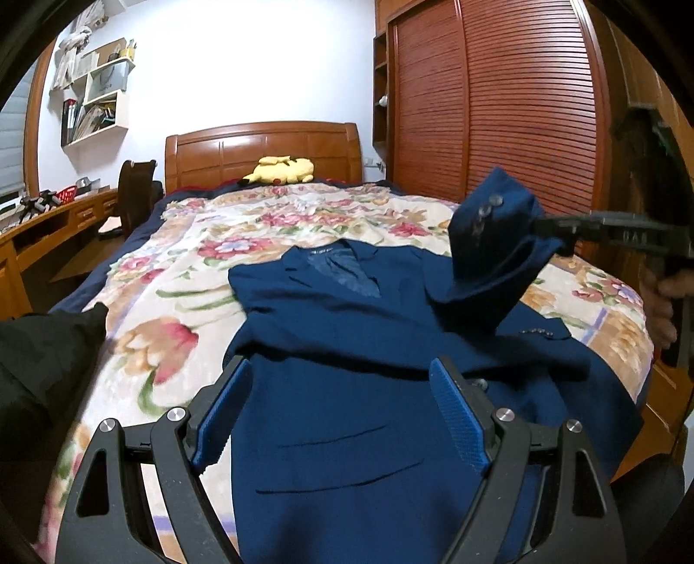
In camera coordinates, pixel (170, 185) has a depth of 137 centimeters.
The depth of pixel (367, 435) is 18 centimeters.
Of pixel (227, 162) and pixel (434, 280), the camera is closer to pixel (434, 280).
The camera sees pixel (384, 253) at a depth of 54 centimeters.
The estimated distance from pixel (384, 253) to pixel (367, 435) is 41 centimeters.
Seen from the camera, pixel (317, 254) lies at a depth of 56 centimeters.
